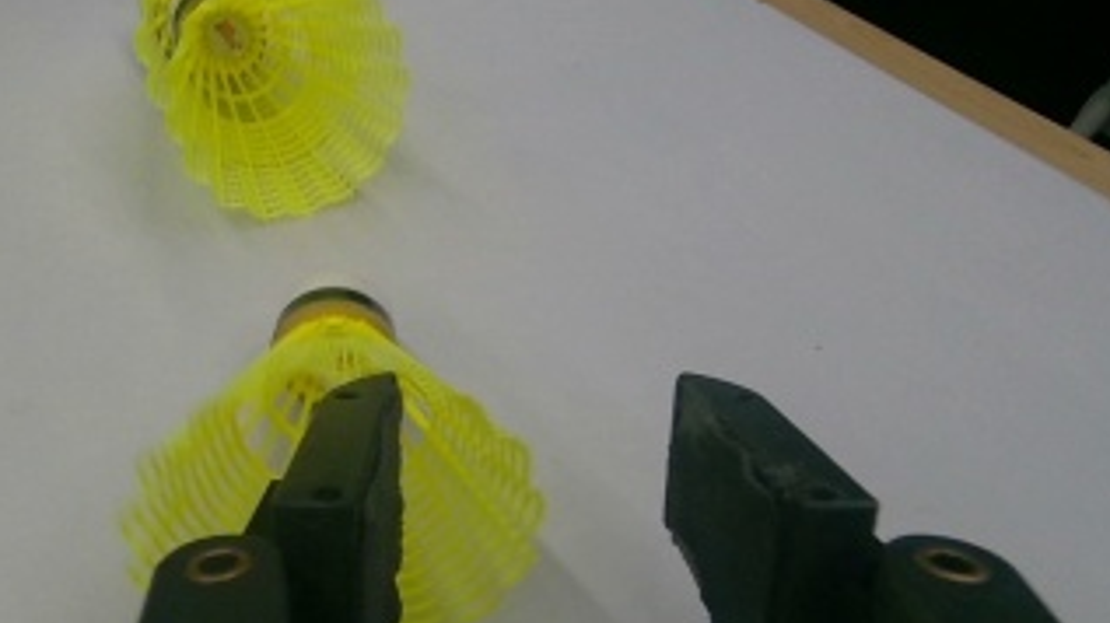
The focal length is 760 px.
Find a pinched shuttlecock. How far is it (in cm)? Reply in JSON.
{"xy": [267, 43], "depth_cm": 21.1}
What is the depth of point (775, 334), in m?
0.212
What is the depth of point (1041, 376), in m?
0.219
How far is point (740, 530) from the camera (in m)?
0.081
